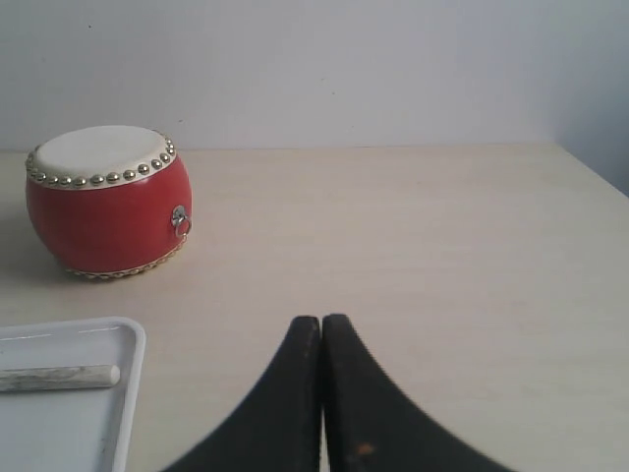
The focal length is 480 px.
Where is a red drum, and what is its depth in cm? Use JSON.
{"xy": [110, 194], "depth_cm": 38.8}
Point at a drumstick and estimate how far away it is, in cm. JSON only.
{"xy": [82, 376], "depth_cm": 33.4}
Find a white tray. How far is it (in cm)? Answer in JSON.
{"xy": [69, 430], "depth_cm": 30.7}
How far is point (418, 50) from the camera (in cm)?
63.5
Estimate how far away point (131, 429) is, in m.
0.303
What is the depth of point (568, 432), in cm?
31.3
